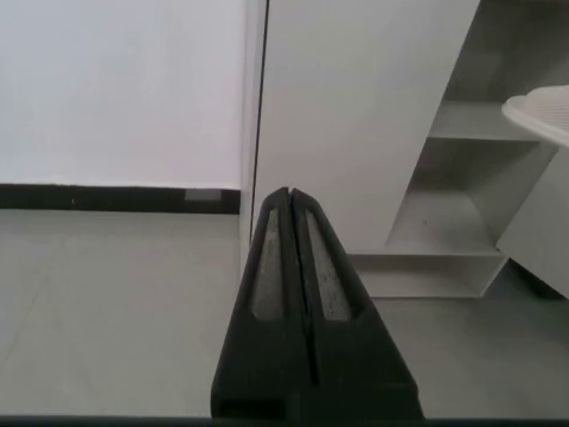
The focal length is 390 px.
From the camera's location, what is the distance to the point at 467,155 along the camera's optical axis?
961 millimetres

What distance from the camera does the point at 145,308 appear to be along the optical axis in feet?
2.59

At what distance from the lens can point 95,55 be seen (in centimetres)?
76.3

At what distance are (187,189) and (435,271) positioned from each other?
0.65 m

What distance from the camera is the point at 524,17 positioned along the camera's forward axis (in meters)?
0.79

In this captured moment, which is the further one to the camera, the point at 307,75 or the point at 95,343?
the point at 95,343

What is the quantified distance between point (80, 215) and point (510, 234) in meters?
0.98

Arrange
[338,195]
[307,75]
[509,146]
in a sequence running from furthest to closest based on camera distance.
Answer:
[509,146], [338,195], [307,75]

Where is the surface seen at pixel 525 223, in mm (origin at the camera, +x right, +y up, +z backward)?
(467, -20, -771)

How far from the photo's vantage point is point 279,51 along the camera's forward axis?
0.52 metres

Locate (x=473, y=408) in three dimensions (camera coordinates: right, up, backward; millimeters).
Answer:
(354, -367, -734)

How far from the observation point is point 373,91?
0.57 meters

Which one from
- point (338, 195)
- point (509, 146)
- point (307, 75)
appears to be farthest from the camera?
point (509, 146)

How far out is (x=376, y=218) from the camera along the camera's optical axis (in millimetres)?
735

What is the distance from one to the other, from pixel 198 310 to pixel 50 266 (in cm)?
35.7

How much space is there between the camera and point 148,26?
74.7 centimetres

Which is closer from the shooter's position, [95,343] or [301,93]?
[301,93]

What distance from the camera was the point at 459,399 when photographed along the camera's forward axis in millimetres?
747

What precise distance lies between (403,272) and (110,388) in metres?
0.69

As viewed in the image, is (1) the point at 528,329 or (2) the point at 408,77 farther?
(1) the point at 528,329

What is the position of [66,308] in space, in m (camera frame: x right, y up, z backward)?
(-0.453, -0.198, -0.762)

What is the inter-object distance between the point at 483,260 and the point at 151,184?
0.82 metres

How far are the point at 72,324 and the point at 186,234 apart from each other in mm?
320
